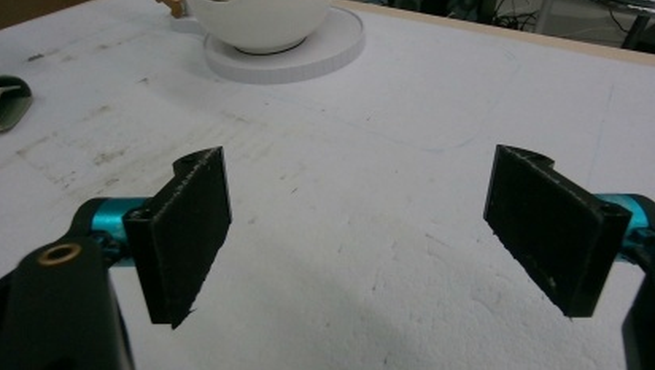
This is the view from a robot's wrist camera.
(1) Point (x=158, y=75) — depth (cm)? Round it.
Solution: Approx. 34 cm
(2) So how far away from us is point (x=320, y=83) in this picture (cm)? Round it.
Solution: Approx. 31 cm
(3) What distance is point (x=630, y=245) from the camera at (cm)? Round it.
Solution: Approx. 7 cm
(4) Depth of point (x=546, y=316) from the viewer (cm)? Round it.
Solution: Approx. 15 cm
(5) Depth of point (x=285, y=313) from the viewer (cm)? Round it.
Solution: Approx. 16 cm
